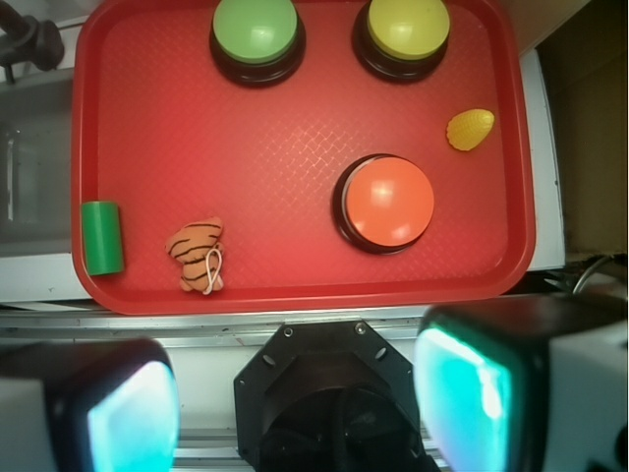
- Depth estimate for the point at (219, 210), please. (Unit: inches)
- 11.1 in
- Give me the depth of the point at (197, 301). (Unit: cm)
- 27.2 cm
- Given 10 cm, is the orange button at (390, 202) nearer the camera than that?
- no
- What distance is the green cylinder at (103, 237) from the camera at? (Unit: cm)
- 26.3 cm
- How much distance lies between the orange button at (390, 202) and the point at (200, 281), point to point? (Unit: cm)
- 16.1 cm
